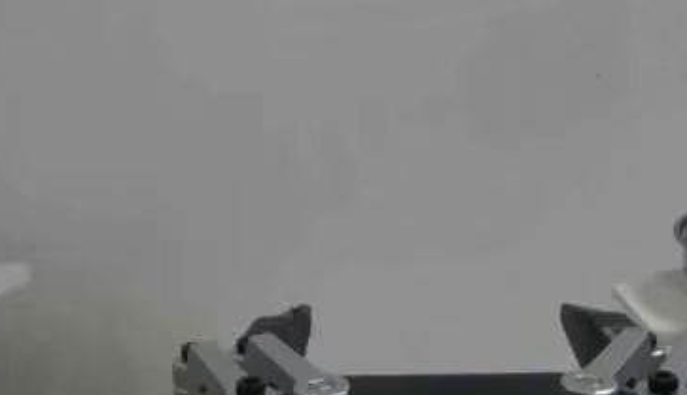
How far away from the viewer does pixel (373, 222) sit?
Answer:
0.664 m
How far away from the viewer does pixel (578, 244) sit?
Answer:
0.637 m
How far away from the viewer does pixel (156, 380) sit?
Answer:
0.724 m
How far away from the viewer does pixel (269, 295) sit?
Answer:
0.692 m
